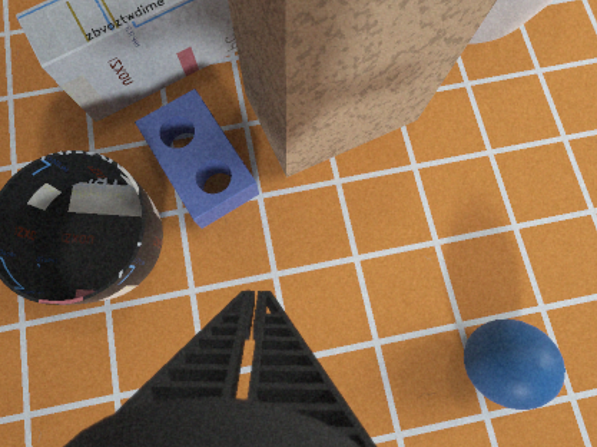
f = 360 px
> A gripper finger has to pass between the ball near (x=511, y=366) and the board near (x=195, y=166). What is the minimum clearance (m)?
0.130
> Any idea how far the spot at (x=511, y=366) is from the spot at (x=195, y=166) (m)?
0.173
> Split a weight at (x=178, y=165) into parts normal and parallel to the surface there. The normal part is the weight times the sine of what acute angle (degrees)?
90
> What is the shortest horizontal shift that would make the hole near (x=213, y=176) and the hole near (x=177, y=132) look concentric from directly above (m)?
0.032
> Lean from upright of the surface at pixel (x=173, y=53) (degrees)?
0
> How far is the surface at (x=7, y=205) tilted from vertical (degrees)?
2
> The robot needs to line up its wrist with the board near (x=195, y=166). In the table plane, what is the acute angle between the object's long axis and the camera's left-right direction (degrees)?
57
